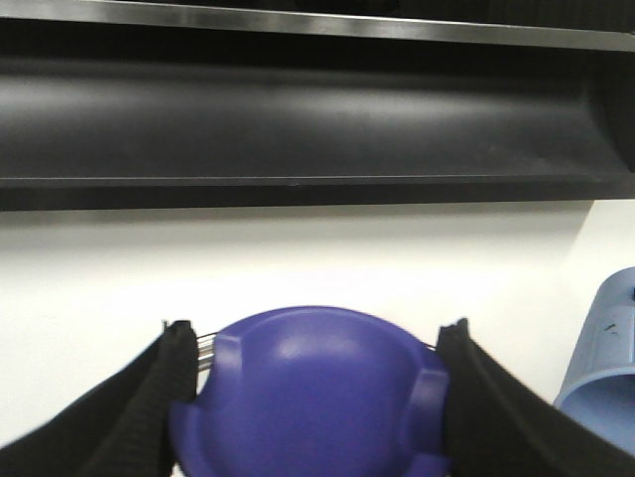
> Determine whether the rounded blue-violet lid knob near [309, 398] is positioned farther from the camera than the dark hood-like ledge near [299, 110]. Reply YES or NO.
NO
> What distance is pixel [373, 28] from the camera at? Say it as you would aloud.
thirty-five centimetres
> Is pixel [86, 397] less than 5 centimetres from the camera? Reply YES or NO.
NO
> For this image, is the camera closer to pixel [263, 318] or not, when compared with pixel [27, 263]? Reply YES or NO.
YES
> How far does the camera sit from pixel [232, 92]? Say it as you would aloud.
thirty-seven centimetres
